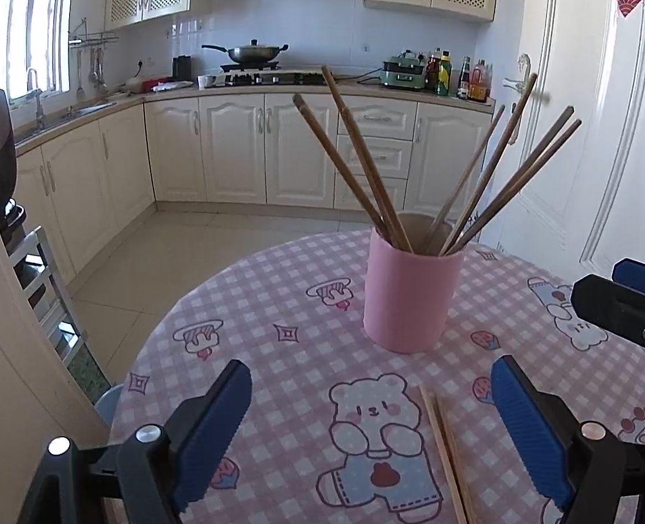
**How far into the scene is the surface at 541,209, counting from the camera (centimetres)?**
roughly 67.3 cm

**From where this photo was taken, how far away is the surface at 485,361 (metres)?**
roughly 0.295 m

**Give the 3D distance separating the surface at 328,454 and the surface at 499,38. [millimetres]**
roughly 2008 mm

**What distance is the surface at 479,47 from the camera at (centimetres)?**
roughly 168.7 cm

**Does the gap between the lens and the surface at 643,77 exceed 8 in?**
yep

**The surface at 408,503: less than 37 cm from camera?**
yep

